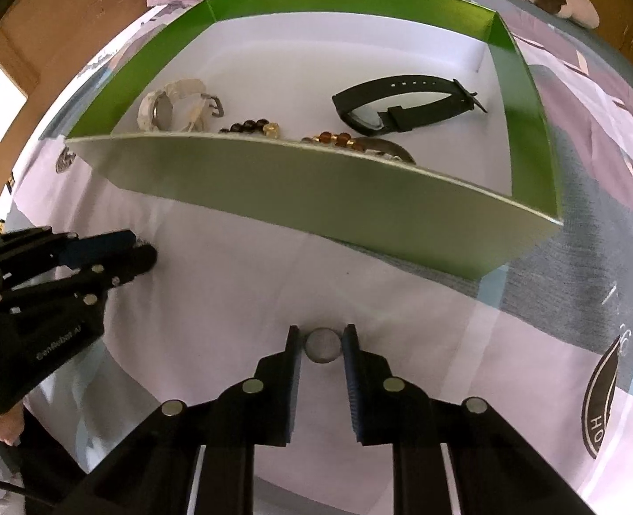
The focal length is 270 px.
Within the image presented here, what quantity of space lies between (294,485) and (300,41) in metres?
0.346

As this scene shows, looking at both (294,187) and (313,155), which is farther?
(294,187)

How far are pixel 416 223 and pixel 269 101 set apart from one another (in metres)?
0.156

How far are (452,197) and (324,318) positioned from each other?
8.2 cm

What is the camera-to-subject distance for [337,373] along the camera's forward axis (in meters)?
0.120

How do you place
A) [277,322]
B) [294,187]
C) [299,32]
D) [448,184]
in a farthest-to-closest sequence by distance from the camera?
[299,32]
[277,322]
[294,187]
[448,184]

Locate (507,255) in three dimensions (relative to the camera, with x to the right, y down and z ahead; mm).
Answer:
(75, -1, 88)

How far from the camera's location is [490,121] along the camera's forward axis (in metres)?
0.138

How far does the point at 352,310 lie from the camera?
128mm

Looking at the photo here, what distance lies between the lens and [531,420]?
0.094 metres

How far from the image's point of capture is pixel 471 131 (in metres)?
0.152

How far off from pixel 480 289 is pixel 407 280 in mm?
40

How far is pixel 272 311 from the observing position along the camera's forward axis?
133 mm

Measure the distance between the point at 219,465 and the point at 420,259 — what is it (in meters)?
0.117

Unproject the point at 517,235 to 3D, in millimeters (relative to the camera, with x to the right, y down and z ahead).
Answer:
(67, -8, 73)

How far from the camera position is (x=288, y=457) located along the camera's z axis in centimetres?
10.8

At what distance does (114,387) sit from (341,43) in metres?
0.336

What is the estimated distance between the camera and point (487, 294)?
121 mm

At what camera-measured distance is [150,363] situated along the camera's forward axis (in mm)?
132

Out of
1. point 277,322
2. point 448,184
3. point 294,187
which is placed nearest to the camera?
point 448,184

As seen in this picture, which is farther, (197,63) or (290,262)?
(197,63)

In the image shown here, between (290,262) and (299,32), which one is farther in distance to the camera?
(299,32)

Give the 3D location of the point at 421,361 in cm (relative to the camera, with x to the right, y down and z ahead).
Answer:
(5.0, 4.9, 11.6)
